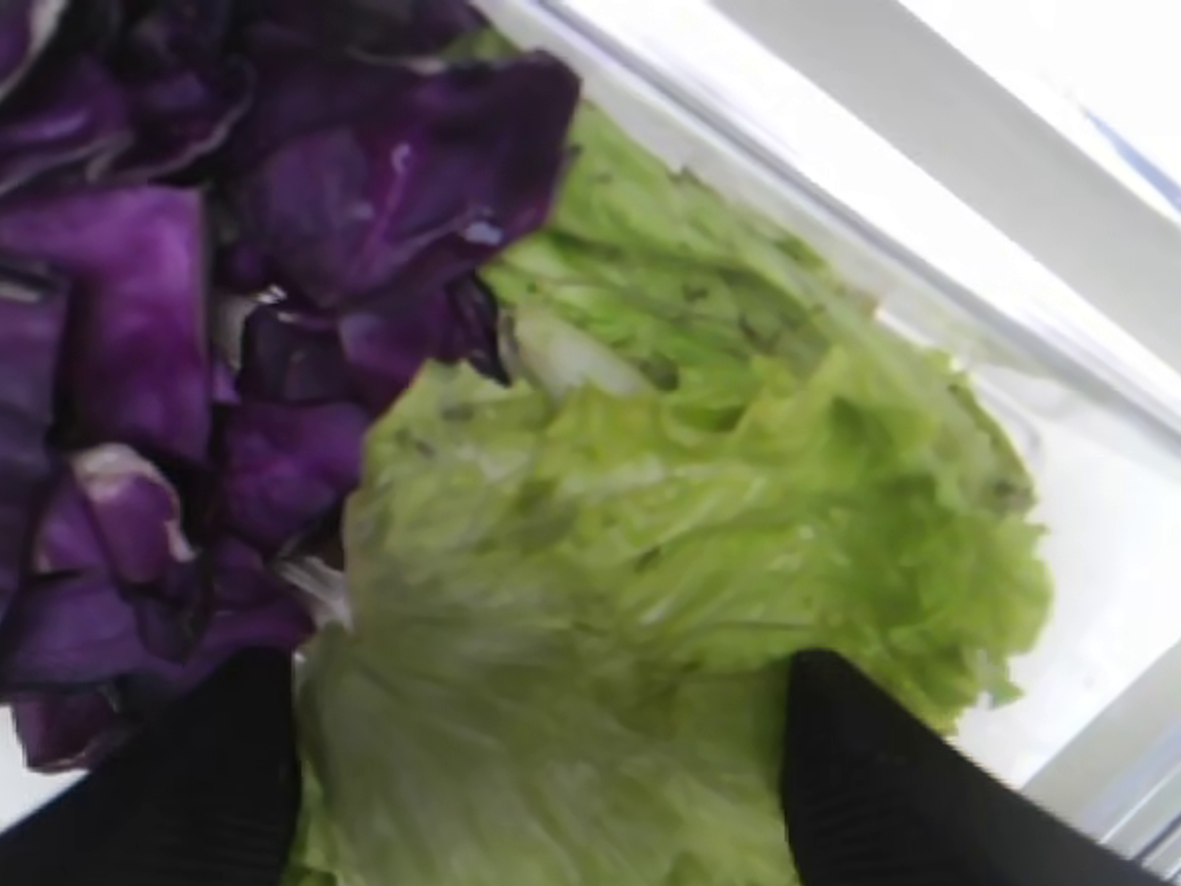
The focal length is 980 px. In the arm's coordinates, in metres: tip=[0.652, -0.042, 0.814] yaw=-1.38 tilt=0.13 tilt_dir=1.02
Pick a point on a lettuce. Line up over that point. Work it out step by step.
Lettuce: pixel (700, 589)
Spot straight below the gripper: (541, 727)
Gap right in the image ~ 0.018 m
Gap up in the image ~ 0.020 m
Image right, in the arm's axes = (cos(yaw), sin(yaw)) = (cos(-1.38), sin(-1.38)) = (0.190, -0.982)
Image up, in the arm's axes = (-sin(yaw), cos(yaw)) = (0.982, 0.190)
Move = gap right * image right + gap up * image up = 0.018 * (0.190, -0.982) + 0.020 * (0.982, 0.190) = (0.023, -0.014) m
Target = tip + move = (0.652, -0.042) + (0.023, -0.014) = (0.675, -0.056) m
Length of the move = sqrt(0.023**2 + (-0.014)**2) = 0.027 m
Already lined up (within 0.02 m)? 0.027 >= 0.02, so no
